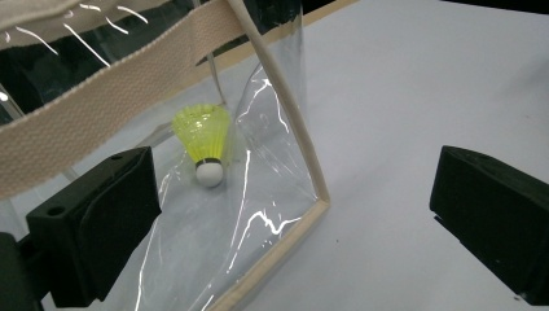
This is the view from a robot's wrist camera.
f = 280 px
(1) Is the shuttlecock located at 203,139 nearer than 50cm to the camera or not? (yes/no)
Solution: yes
